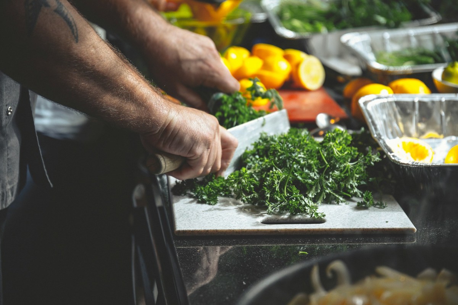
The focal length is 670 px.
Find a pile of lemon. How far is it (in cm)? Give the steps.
Location: (275, 66)
Edge pixels: (221, 57), (324, 74)
Size in the image = √((324 − 221)² + (74 − 57)²) = 104 px
Physical size ≈ 19.4 cm
Depth = focal length × physical size ÷ size in the image = 670 × 19.4 ÷ 104 = 125.0 cm
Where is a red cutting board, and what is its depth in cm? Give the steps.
Location: (307, 105)
Edge pixels: (253, 107), (344, 110)
Size in the image = √((344 − 253)² + (110 − 107)²) = 91 px
Physical size ≈ 15.9 cm
Depth = focal length × physical size ÷ size in the image = 670 × 15.9 ÷ 91 = 117.1 cm
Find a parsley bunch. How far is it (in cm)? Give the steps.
Location: (293, 174)
Edge pixels: (172, 190), (379, 159)
Size in the image = √((379 − 172)² + (190 − 159)²) = 209 px
Physical size ≈ 26.7 cm
Depth = focal length × physical size ÷ size in the image = 670 × 26.7 ÷ 209 = 85.6 cm
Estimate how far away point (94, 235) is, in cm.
127.8
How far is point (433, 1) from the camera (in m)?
1.528
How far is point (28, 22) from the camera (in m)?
0.705
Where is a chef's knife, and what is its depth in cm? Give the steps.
Location: (239, 132)
Edge pixels: (147, 166), (287, 117)
Size in the image = √((287 − 147)² + (166 − 117)²) = 148 px
Physical size ≈ 20.6 cm
Depth = focal length × physical size ÷ size in the image = 670 × 20.6 ÷ 148 = 93.3 cm
